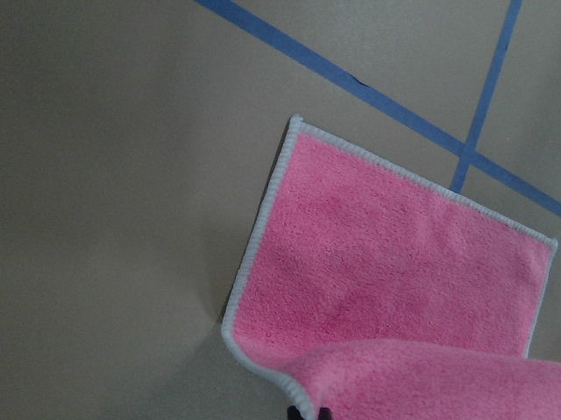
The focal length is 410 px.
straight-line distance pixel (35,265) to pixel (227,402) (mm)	127
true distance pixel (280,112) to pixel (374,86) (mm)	65
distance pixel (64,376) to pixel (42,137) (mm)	118
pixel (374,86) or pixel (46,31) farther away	pixel (374,86)
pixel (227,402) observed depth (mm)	234
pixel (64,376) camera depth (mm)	202
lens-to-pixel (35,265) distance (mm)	193
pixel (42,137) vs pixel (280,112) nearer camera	pixel (42,137)
